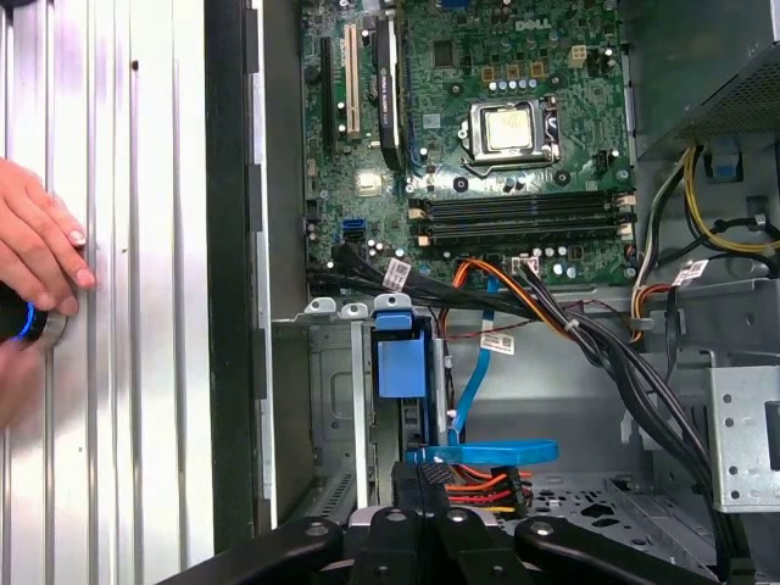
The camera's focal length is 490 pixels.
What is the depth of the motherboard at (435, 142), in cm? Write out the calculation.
Actual size ≈ 24.6 cm
Opposite edges: (305, 142), (627, 142)
Size in pixels = 627 - 305 = 322 px
Depth = focal length × actual size / size in pixels = 490 × 24.6 / 322 = 37.4 cm
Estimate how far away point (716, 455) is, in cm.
20.5
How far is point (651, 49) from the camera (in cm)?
33.6
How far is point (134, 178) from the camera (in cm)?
41.9
